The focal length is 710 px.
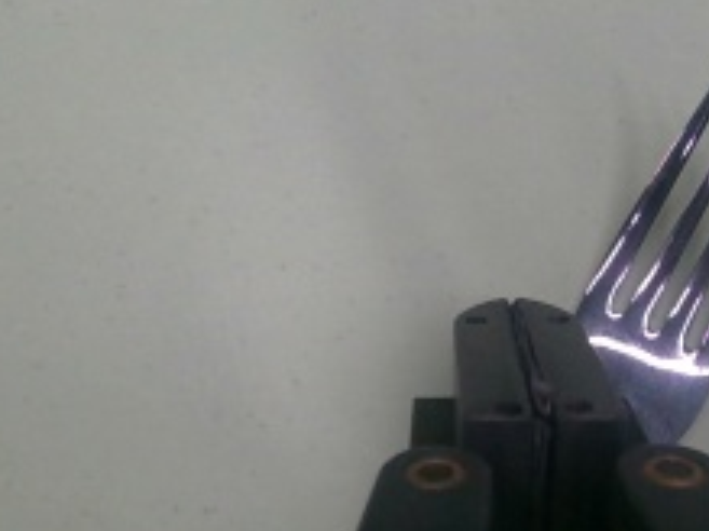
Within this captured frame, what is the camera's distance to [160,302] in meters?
0.123

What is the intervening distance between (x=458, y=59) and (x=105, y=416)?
86mm

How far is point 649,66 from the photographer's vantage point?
0.406 ft

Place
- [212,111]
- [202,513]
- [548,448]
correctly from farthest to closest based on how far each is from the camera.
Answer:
[212,111], [202,513], [548,448]

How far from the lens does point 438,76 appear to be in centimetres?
12.9

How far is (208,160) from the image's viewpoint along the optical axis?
0.130 m

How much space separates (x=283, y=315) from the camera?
0.120 meters

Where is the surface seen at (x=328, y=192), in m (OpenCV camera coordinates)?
(-0.004, -0.012, 0.125)

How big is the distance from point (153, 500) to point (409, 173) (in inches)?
2.68

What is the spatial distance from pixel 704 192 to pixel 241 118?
8.2 centimetres

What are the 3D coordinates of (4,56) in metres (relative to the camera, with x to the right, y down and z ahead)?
(-0.063, -0.038, 0.142)

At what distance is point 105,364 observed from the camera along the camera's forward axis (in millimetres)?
122

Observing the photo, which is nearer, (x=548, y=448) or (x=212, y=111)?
(x=548, y=448)

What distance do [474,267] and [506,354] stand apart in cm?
3.6

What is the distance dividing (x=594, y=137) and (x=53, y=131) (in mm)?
96

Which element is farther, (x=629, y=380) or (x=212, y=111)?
(x=212, y=111)

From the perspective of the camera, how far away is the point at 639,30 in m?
0.126

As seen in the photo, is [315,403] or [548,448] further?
[315,403]

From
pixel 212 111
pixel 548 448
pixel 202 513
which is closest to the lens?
pixel 548 448

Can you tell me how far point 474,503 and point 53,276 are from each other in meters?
0.091

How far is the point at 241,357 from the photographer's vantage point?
0.389ft

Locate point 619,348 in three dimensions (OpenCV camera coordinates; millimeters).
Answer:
(36, 11, 92)

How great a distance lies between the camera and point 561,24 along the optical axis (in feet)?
0.422
